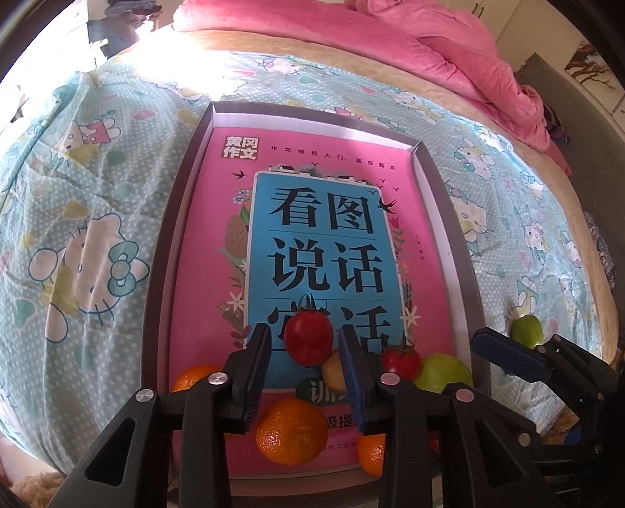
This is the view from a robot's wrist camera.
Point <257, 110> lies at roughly 21 centimetres from the camera.
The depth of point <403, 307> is 18 centimetres.
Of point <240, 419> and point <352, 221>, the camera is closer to point <240, 419>.
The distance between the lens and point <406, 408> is 6 centimetres.
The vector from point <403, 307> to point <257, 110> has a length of 21 centimetres.
